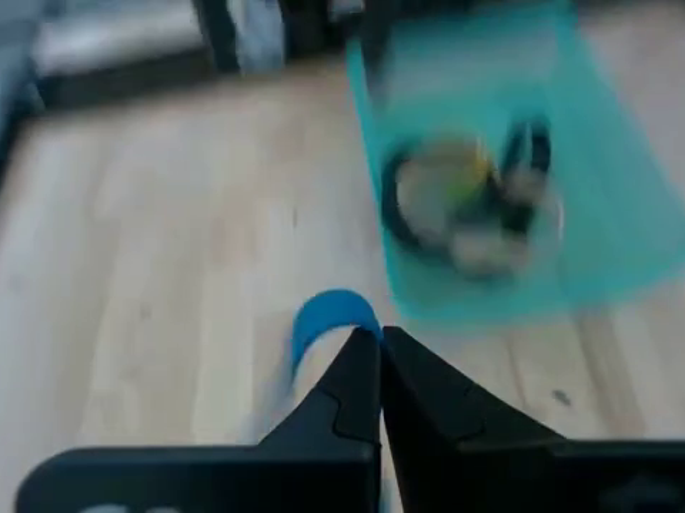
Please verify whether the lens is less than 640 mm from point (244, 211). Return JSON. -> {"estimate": true}
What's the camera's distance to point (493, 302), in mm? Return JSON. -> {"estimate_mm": 340}
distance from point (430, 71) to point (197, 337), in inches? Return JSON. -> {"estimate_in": 12.5}
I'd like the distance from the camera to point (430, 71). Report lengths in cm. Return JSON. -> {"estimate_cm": 43.5}
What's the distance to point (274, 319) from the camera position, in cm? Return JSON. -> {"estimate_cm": 36.3}
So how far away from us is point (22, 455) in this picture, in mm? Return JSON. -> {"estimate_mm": 346}
